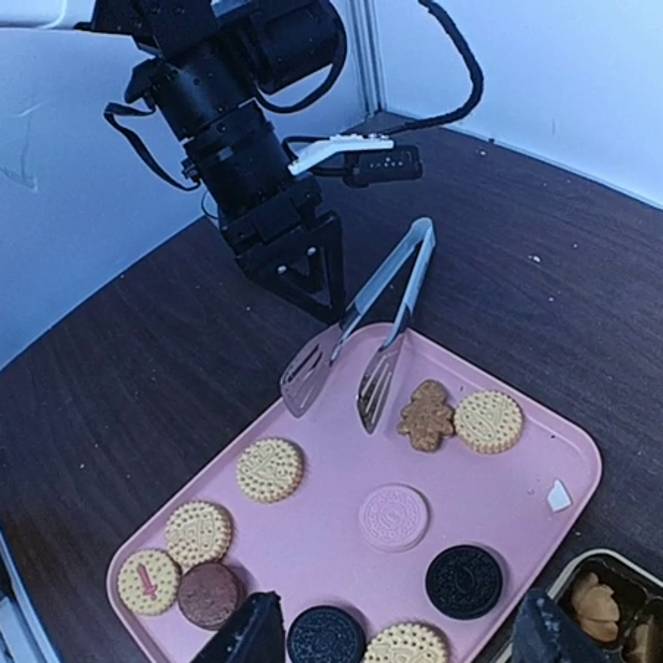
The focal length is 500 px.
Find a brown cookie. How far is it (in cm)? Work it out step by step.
Position in the image: (425, 418)
Endpoints: (411, 400), (448, 436)
Apparent size = √((448 − 411)² + (436 − 400)²) = 52 px
Physical size ≈ 3.8 cm
Distance from the camera = focal length × physical size ÷ apparent size = 500 × 3.8 ÷ 52 = 36.5 cm
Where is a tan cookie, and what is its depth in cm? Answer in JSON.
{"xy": [405, 660], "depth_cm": 24.3}
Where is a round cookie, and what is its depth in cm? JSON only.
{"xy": [147, 581], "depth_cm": 28.5}
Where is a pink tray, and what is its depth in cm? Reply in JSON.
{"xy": [300, 547], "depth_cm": 30.3}
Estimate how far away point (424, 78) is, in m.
0.65
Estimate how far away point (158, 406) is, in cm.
39.0
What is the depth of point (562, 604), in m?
0.23
